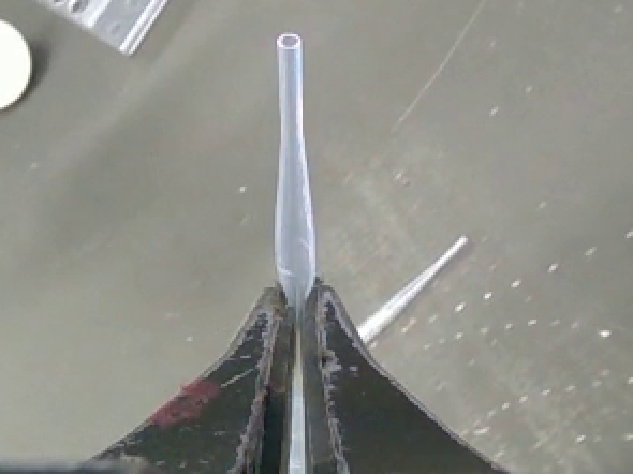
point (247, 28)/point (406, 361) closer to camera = point (406, 361)
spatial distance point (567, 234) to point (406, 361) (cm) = 8
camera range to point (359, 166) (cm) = 37
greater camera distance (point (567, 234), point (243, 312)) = point (243, 312)
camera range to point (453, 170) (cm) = 35
